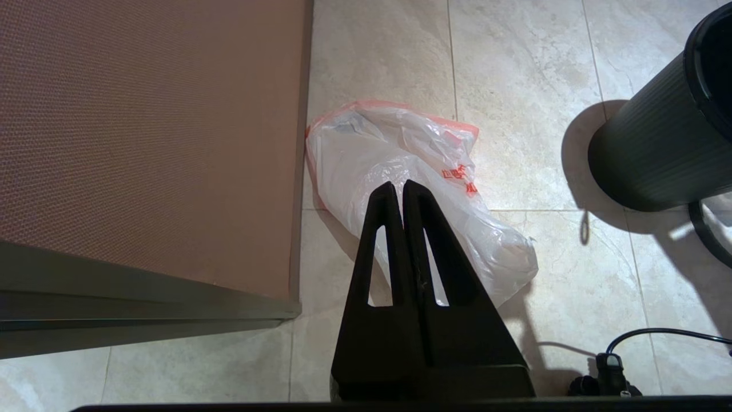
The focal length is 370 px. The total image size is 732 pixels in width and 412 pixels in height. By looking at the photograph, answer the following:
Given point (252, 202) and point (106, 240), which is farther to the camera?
point (252, 202)

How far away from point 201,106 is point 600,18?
3.064 feet

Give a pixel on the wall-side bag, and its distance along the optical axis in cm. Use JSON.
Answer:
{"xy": [401, 166], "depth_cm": 62.0}

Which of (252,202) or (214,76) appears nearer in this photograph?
(214,76)

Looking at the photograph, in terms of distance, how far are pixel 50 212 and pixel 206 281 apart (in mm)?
155

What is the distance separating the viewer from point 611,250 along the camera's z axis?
681 mm

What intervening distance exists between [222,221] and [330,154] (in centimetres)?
33.2

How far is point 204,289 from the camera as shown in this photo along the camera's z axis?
30.9 cm

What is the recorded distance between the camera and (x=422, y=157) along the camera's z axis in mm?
652

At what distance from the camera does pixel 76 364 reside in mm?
623

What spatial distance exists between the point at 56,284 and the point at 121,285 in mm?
44

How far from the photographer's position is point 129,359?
626mm

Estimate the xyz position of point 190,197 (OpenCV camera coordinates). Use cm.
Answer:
(-13.7, -1.0, 29.4)

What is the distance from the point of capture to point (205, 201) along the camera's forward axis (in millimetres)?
318

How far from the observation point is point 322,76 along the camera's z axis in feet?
2.563

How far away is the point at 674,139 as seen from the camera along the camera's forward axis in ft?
1.710

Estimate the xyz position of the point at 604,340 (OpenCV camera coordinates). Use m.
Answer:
(0.409, 0.222, 0.633)

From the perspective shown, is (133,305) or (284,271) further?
(284,271)
